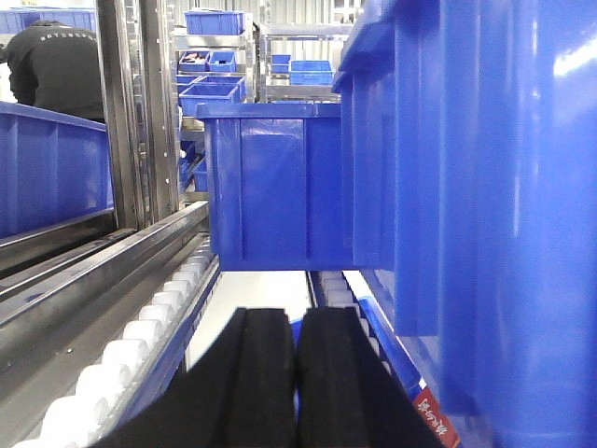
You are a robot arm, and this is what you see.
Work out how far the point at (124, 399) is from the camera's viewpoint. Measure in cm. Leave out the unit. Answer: 29.3
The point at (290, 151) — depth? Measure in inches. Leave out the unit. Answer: 19.4
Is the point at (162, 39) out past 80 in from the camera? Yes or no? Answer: No
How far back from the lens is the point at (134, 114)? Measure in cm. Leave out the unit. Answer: 80.8
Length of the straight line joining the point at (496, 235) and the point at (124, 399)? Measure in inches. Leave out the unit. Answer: 9.8
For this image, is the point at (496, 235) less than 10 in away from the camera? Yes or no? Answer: Yes
